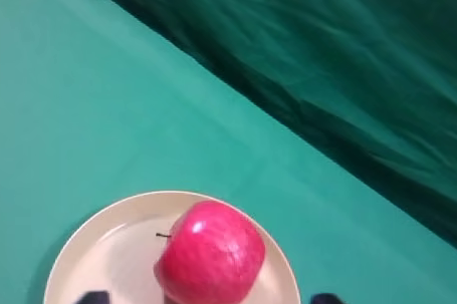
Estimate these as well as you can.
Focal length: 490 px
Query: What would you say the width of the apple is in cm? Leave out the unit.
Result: 7.5
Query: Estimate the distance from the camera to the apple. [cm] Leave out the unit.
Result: 31.4
